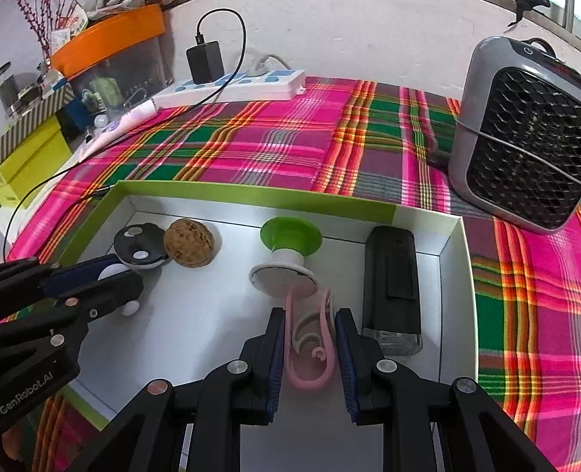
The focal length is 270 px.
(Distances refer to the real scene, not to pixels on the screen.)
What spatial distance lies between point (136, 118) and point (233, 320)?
36.7 cm

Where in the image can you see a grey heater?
(529,133)

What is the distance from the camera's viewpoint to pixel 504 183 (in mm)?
132

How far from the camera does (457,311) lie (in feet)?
0.333

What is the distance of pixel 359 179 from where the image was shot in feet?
0.650

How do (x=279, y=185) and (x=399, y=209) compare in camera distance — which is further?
(x=279, y=185)

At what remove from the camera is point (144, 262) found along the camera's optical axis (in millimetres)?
145

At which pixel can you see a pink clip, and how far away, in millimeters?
[312, 348], 105 millimeters

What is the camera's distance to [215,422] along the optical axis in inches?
2.09

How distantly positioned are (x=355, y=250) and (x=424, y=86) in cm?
39.6

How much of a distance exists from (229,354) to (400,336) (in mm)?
83

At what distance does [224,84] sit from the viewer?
32.2 cm

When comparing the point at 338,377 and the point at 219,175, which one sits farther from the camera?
the point at 219,175

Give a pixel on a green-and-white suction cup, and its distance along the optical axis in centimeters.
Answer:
(288,253), 12.3 centimeters

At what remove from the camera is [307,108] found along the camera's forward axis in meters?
0.296

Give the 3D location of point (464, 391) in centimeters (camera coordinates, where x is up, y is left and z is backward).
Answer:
(-4.5, -5.1, -5.5)

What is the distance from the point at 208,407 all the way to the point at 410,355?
3.67 inches

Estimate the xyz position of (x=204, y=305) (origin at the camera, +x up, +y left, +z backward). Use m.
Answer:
(-0.039, 0.049, -0.141)

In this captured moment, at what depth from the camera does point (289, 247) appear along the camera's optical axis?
126 millimetres

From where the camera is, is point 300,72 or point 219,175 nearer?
point 219,175
